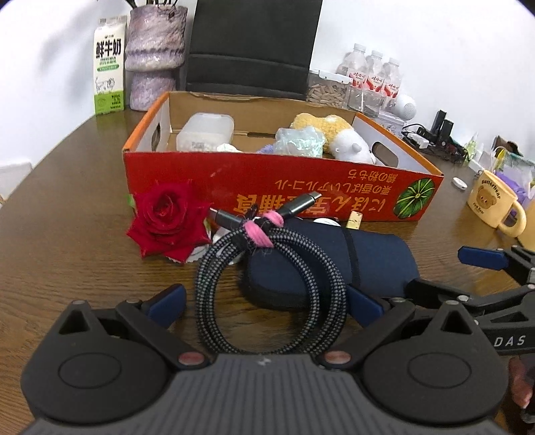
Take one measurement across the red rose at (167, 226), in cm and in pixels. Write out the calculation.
Actual size ≈ 5.0 cm
Edges: (167, 258), (169, 183)
Apparent size = √((169 - 167)² + (258 - 183)²) = 75 px
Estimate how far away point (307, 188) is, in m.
0.209
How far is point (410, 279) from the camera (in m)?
0.170
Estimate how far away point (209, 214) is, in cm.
17.5
